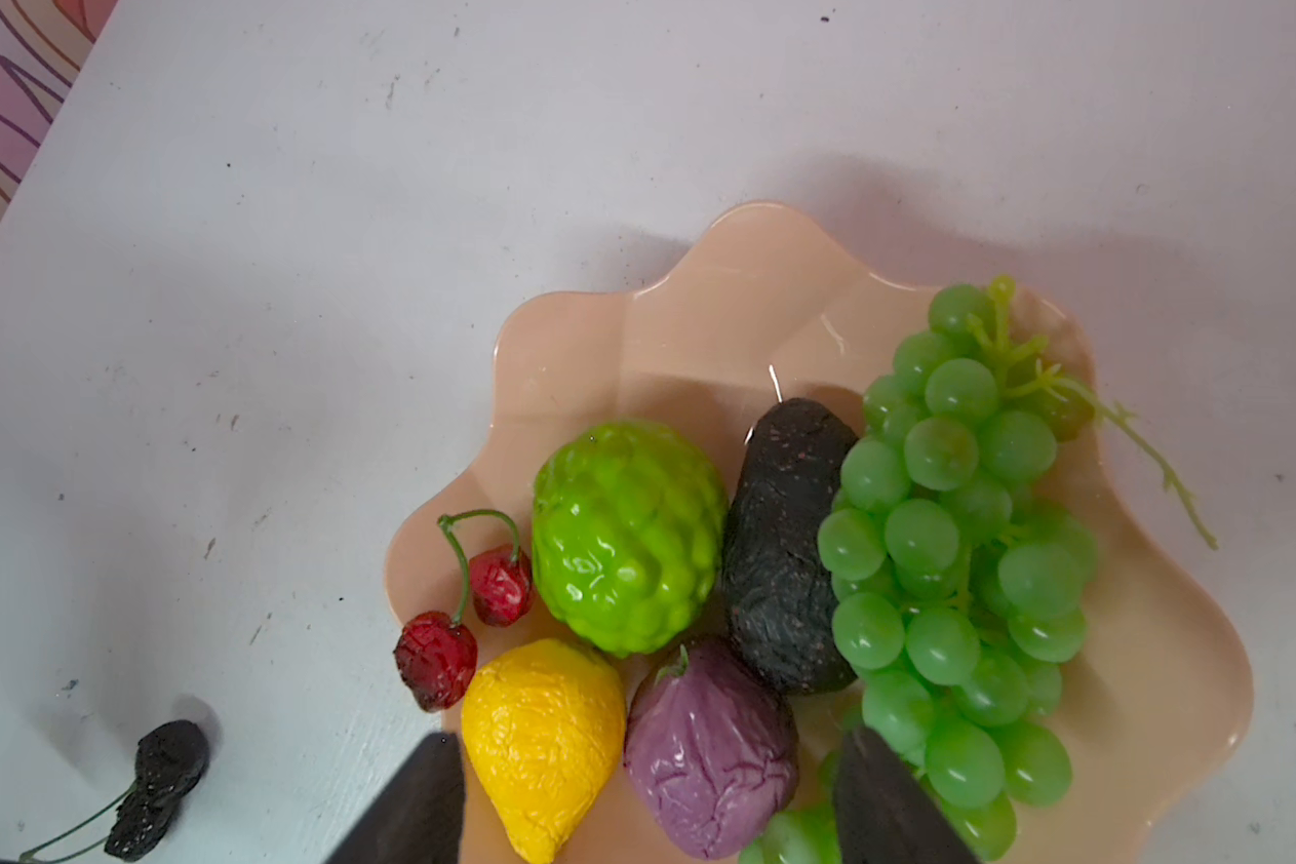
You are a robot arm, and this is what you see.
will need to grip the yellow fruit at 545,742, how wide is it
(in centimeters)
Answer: 5 centimeters.
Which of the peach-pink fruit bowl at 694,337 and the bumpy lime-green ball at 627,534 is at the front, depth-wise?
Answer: The bumpy lime-green ball.
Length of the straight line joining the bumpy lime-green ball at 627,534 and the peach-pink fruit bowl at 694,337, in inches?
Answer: 3 inches.
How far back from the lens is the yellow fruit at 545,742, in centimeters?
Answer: 21 centimeters.
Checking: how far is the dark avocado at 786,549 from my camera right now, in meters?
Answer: 0.22 meters.
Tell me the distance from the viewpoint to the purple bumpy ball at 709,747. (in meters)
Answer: 0.21 meters.
